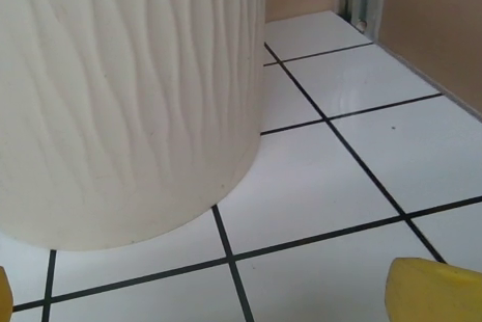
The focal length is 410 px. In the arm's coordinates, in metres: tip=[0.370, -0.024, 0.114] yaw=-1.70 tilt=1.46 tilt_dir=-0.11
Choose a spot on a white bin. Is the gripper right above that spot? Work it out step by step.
White bin: at (65, 35)
Where the gripper would land: below the image
Error right in the image: about -0.041 m
Error up in the image: about 0.083 m
Image right, in the arm's axes = (cos(yaw), sin(yaw)) = (cos(-1.70), sin(-1.70)) = (-0.129, -0.992)
Image up, in the arm's axes = (-sin(yaw), cos(yaw)) = (0.992, -0.129)
Move = error right * image right + error up * image up = -0.041 * (-0.129, -0.992) + 0.083 * (0.992, -0.129) = (0.088, 0.030) m
Goal = tip + move = (0.370, -0.024) + (0.088, 0.030) = (0.458, 0.006) m
Length of the move = sqrt(0.088^2 + 0.030^2) = 0.093 m
Lined up (within 0.02 m)? 0.093 >= 0.02, so no
